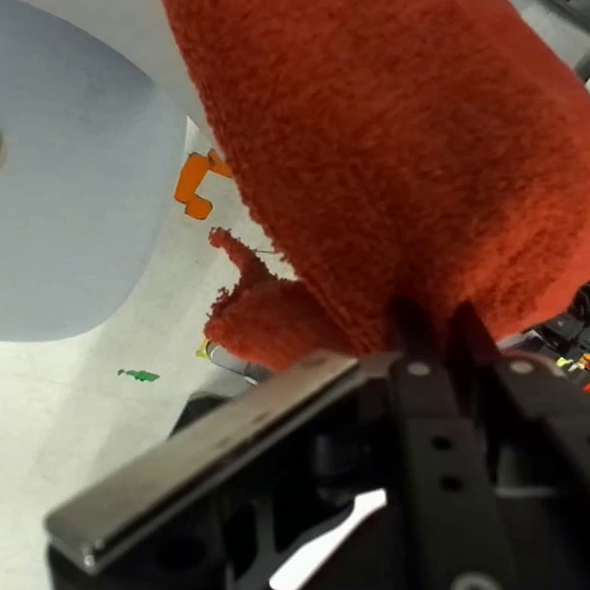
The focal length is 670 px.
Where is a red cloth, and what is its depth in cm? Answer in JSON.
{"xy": [412, 130], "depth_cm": 17.2}
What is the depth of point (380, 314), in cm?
17.1
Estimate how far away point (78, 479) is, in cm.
163.5
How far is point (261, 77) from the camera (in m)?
0.18
